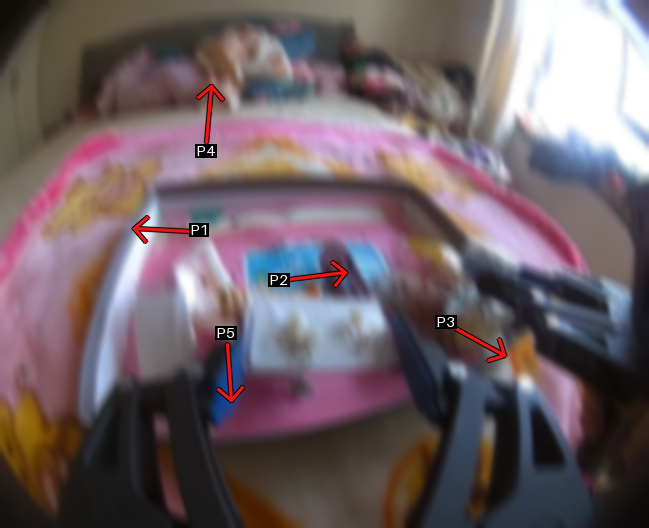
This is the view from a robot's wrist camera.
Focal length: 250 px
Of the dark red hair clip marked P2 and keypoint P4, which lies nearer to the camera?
dark red hair clip marked P2
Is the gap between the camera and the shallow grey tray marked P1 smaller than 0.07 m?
No.
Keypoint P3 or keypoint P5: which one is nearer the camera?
keypoint P5
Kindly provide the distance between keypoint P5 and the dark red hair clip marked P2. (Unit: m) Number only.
0.133
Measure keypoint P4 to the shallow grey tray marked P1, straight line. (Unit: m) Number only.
0.878
